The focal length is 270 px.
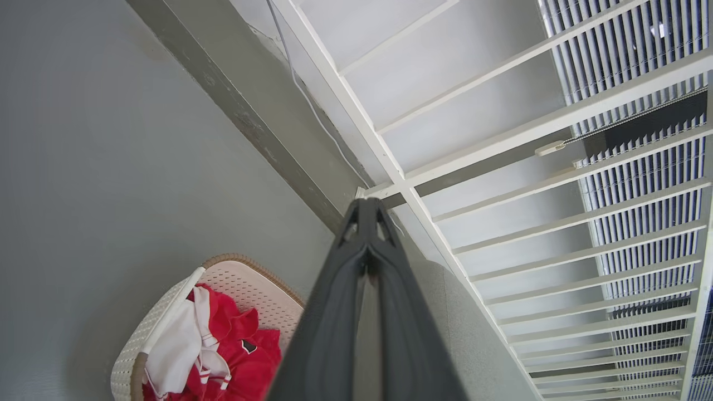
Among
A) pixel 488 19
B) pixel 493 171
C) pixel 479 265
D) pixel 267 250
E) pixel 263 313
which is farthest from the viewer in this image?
pixel 479 265

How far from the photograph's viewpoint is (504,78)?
0.858 m

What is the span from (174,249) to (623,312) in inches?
62.15

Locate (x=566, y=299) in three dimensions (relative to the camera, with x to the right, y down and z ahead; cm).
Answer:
(88.9, 45.9, 111.6)

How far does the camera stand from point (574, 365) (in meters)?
1.272

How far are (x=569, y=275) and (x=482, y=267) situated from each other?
1.096 ft

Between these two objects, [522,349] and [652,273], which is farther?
[522,349]

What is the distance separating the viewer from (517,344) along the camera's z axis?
1251 millimetres

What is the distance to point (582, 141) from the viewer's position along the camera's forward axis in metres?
0.796

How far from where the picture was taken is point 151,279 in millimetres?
425

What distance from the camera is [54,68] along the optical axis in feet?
1.321

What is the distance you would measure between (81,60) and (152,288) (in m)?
0.406

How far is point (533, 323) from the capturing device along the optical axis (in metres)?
1.206

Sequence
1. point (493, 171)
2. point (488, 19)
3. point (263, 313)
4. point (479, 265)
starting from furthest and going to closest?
1. point (479, 265)
2. point (493, 171)
3. point (488, 19)
4. point (263, 313)

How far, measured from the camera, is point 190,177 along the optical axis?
1.771 feet

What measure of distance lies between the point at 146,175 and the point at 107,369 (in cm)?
29.8

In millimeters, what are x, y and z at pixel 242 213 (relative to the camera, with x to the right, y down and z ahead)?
(-254, 50, 616)

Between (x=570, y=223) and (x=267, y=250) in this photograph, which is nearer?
(x=267, y=250)

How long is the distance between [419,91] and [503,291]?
92.6cm

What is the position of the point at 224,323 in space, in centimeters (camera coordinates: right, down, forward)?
(-21.6, 21.9, 44.6)

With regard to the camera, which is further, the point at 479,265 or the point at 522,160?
the point at 479,265

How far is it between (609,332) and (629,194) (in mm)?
707

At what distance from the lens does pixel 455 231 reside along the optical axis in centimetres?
124.0
